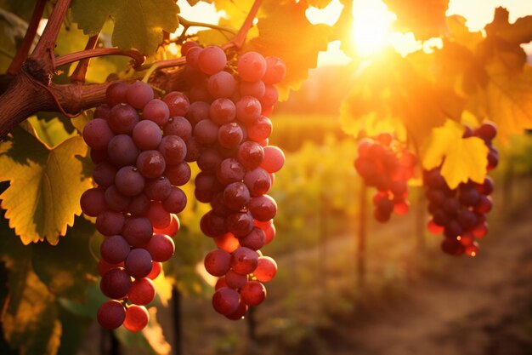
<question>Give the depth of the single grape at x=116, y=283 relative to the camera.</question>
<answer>0.557 metres.</answer>
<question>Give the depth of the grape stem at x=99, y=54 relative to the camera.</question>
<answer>0.581 metres.</answer>
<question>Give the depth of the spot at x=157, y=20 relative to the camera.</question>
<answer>0.626 metres.</answer>
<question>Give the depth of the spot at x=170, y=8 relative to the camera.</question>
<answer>0.626 metres.</answer>
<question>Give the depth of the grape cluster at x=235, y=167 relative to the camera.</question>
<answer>0.587 metres.</answer>
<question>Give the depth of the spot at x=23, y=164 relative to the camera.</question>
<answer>0.669 metres.</answer>
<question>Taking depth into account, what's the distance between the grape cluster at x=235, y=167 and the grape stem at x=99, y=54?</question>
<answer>0.120 metres.</answer>
